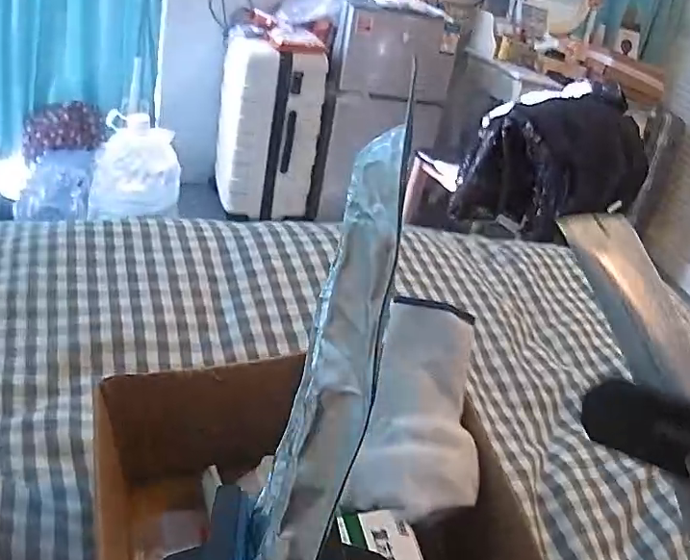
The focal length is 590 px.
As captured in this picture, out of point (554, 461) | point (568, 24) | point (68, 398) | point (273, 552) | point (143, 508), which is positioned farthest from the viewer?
point (568, 24)

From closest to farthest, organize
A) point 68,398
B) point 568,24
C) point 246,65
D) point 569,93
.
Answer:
point 68,398, point 569,93, point 246,65, point 568,24

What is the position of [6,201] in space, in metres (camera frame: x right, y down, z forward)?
(-1.136, -0.298, 1.774)

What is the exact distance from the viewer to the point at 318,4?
183.0cm

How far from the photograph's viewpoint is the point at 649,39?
2428 millimetres

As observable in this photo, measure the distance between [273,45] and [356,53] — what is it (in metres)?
0.28

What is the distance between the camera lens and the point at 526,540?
0.933ft

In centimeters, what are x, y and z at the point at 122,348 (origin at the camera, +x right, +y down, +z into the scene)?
(-18.1, 5.4, 45.7)

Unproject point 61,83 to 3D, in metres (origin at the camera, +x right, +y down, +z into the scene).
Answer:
(-1.062, -0.794, 2.018)

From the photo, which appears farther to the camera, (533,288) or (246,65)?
(246,65)

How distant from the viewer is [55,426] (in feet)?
1.26

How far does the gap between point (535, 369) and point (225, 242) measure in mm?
335

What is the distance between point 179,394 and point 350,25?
5.520 ft

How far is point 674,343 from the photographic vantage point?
139mm

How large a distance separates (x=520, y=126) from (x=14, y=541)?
4.380 ft

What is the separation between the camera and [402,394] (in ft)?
1.09

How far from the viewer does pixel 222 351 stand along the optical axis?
48.3cm

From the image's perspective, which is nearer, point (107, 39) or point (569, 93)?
point (569, 93)

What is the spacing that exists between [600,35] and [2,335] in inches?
104.35

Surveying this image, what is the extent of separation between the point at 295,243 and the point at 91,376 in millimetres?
255

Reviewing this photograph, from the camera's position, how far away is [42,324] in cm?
45.5

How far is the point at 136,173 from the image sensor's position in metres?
1.53
